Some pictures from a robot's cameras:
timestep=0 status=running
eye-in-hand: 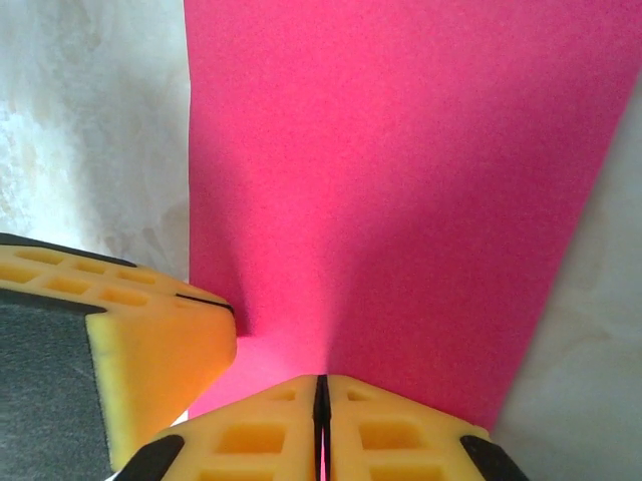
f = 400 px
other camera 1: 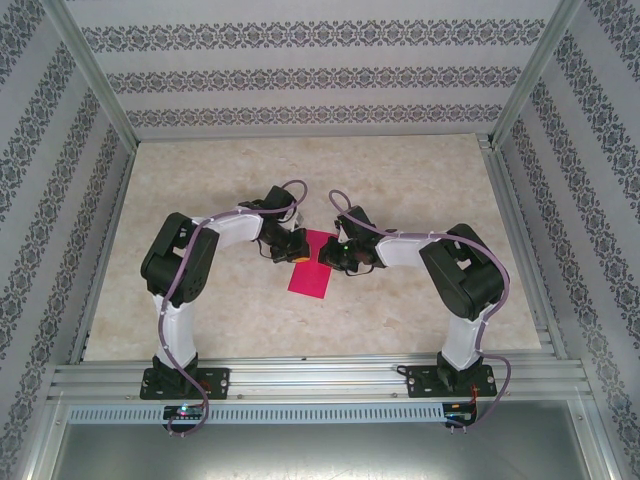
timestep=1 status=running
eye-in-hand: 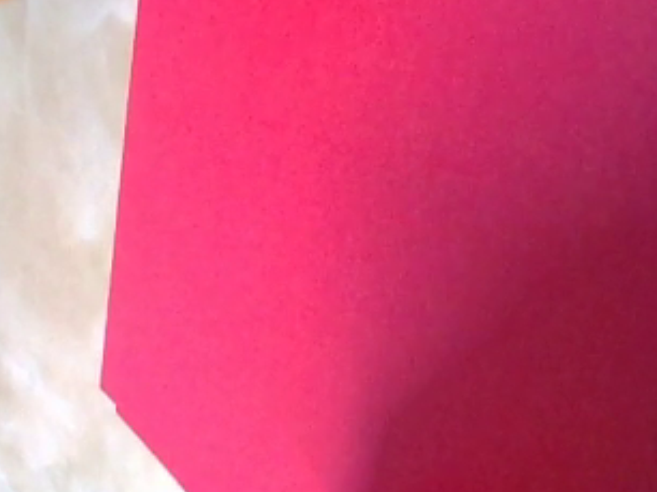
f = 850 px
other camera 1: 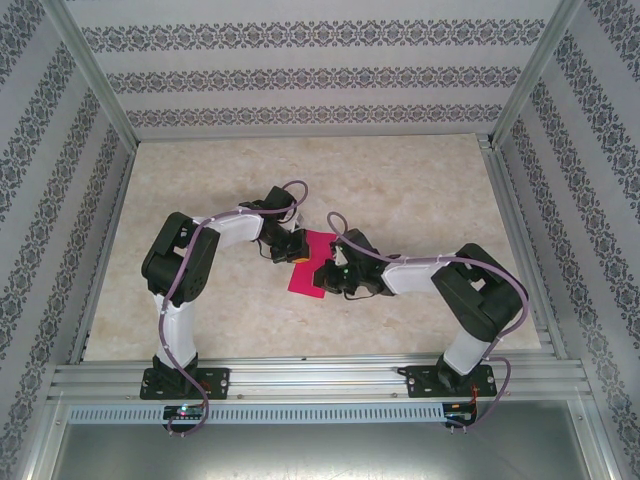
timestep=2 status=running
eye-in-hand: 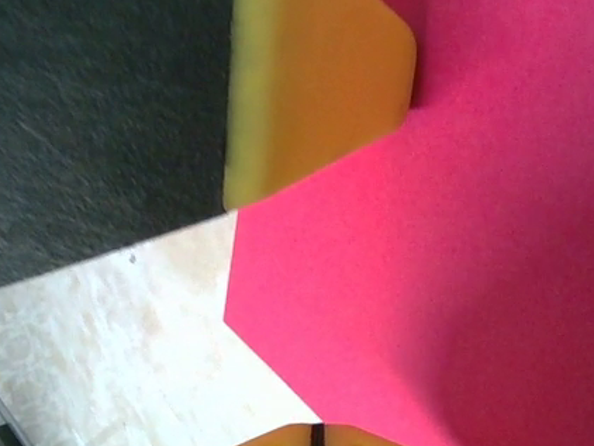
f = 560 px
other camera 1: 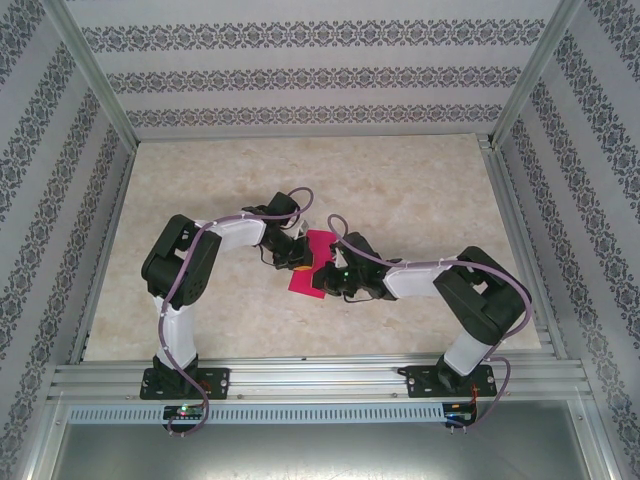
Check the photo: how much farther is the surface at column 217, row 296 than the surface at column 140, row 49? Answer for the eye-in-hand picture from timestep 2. 3.7 inches
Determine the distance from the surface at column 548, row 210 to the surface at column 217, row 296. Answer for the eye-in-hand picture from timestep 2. 3.8 inches
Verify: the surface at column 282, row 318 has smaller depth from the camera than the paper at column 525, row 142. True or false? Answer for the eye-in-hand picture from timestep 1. false
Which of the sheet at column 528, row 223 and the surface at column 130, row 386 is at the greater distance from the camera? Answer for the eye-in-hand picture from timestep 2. the surface at column 130, row 386
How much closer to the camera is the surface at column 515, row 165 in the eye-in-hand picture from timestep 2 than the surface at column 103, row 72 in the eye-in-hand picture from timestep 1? 1.9 inches
